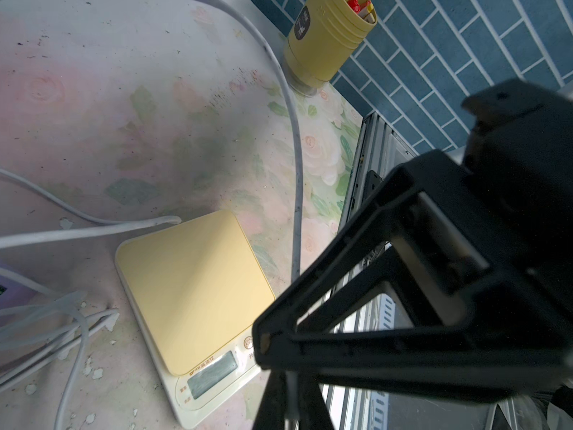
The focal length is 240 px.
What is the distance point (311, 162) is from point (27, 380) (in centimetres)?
41.0

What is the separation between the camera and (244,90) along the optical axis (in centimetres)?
40.8

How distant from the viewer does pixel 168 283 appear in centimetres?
22.2

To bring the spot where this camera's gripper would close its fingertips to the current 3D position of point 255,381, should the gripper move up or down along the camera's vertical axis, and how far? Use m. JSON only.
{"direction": "down", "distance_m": 0.113}

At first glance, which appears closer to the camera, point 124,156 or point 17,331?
point 17,331

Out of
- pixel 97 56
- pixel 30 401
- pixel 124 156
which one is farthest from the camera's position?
pixel 97 56

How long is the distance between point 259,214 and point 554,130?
301mm

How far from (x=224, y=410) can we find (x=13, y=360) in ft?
0.57

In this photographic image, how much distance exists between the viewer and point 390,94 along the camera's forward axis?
1.961ft

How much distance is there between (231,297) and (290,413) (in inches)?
7.26

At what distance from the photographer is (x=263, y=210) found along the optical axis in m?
0.35

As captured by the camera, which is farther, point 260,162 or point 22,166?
point 260,162

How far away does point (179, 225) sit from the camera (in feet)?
0.81

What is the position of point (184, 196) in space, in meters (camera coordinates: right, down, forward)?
(-0.123, -0.019, 0.294)

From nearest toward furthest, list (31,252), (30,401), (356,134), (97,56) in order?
(30,401) → (31,252) → (97,56) → (356,134)

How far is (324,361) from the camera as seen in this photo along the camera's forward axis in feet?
0.28

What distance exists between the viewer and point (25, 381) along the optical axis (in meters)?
0.18

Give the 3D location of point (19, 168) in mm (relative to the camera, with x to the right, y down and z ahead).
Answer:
(-239, -39, 224)

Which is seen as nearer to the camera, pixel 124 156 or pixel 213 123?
pixel 124 156

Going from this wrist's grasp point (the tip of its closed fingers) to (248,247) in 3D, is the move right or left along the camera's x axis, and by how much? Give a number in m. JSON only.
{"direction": "left", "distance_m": 0.046}

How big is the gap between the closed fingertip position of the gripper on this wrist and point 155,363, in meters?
0.18

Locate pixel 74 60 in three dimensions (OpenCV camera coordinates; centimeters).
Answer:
(-23.4, -16.0, 28.3)

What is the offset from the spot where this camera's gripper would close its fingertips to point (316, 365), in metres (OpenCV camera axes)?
(0.009, -0.005, -0.007)

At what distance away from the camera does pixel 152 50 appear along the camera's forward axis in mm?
340

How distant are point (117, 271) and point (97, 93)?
19.6 cm

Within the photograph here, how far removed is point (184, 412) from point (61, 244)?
17.9cm

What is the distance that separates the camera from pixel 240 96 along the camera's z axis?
398 mm
